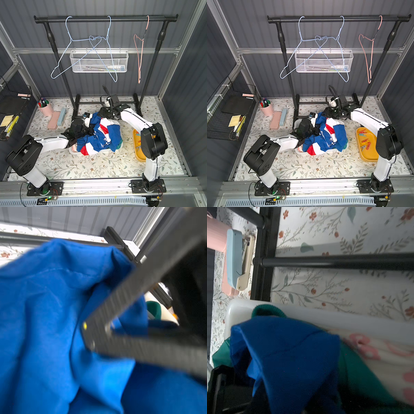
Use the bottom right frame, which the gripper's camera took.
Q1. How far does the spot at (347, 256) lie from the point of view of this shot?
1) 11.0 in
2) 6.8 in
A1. 2) 6.8 in

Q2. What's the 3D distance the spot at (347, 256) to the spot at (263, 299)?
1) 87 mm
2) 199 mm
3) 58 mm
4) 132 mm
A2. 2) 199 mm

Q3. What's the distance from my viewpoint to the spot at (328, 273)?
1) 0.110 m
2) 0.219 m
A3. 2) 0.219 m

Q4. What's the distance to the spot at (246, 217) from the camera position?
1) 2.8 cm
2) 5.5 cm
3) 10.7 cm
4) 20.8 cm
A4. 4) 20.8 cm

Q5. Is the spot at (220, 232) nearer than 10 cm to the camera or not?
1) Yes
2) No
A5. 2) No

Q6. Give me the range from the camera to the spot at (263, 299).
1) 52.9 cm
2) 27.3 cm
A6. 2) 27.3 cm

